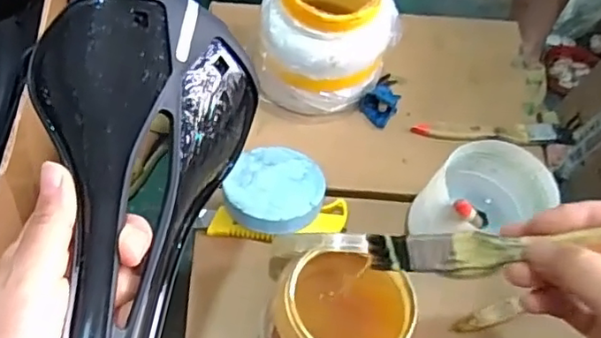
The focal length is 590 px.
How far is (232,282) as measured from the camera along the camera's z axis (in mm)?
548

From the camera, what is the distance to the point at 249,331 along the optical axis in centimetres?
53.3

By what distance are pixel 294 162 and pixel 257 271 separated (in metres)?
0.113

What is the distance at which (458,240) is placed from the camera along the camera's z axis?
36.5cm

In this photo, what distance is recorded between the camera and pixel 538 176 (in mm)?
550

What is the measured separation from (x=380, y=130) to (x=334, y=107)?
0.195 ft

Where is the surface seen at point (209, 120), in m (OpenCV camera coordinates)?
(-0.052, -0.027, 0.332)

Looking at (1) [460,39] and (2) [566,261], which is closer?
(2) [566,261]

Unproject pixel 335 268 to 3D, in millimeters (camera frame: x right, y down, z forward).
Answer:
(27, 86, 523)

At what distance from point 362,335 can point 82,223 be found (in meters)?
0.272

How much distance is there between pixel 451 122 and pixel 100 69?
444 millimetres

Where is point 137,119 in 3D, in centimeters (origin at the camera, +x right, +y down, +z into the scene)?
(-8.2, -2.5, 29.0)

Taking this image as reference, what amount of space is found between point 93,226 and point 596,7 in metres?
1.010

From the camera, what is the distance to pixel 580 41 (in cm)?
109.0

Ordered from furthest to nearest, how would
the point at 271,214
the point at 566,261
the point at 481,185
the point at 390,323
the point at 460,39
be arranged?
the point at 460,39 > the point at 481,185 > the point at 271,214 > the point at 390,323 > the point at 566,261

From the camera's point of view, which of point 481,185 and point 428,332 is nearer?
point 428,332

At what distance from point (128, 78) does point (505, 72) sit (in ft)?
1.707

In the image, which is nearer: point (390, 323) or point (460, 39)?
point (390, 323)

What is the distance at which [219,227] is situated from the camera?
0.565 m

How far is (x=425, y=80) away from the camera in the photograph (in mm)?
691

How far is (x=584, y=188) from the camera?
91.8 cm

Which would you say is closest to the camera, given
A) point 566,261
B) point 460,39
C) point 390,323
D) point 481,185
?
point 566,261

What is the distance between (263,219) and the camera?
0.545 metres
